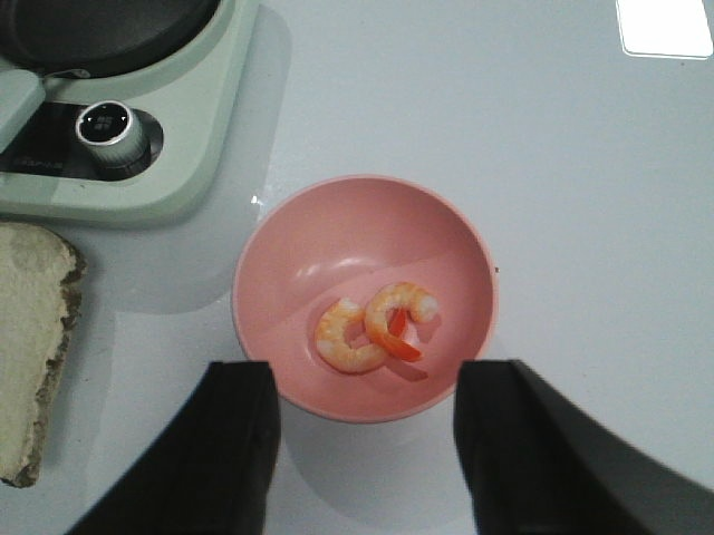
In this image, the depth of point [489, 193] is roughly 37.1cm.
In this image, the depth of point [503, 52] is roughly 42.4cm.
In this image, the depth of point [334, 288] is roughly 33.4cm.
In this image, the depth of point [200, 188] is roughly 32.9cm.
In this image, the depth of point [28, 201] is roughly 31.0cm.
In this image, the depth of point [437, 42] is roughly 43.0cm.
